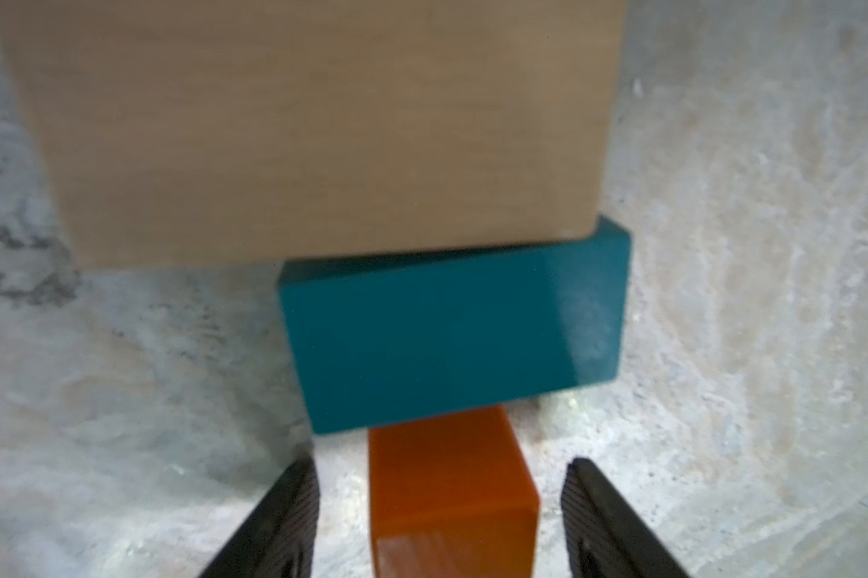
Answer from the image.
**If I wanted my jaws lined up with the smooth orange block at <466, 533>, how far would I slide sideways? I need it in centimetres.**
right 0.5 cm

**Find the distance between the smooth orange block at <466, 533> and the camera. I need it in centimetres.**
6.8 cm

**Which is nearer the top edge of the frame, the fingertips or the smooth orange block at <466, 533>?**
the fingertips

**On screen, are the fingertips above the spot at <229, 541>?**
yes

